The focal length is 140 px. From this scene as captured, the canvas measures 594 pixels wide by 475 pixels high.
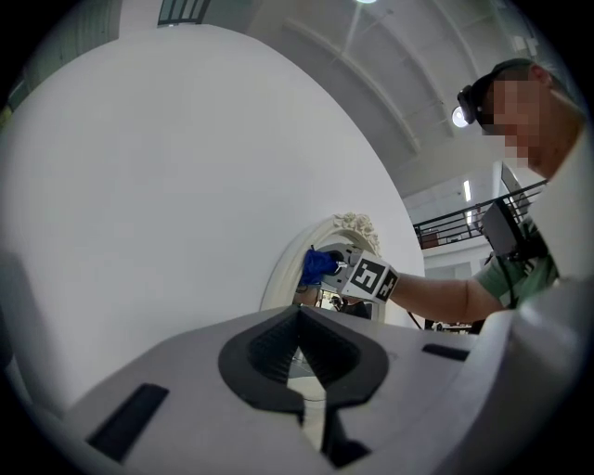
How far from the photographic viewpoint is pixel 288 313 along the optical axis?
3.80 inches

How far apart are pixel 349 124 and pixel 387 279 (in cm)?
137.4

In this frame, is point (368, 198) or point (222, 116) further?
point (368, 198)

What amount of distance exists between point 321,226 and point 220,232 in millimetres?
258

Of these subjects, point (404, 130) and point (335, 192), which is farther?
point (404, 130)

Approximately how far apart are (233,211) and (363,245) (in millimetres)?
468

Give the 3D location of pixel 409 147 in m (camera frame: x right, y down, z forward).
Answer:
(3.389, -2.741, 3.180)

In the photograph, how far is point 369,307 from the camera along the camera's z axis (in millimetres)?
504

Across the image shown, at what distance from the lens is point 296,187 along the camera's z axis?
425mm

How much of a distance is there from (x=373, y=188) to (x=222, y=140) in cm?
88.6

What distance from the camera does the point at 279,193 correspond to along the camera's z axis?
0.383 meters

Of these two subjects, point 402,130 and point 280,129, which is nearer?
point 280,129

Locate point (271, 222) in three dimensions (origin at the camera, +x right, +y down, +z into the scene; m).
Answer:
(-0.069, -0.039, 0.349)

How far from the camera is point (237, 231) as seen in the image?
0.294 metres

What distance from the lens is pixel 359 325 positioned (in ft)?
0.245

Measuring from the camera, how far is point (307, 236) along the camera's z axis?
0.360 meters

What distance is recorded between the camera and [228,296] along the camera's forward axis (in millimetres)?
254

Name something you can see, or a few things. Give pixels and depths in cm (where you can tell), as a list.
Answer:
- mirror [320, 297]
- cloth [318, 267]: 31.6 cm
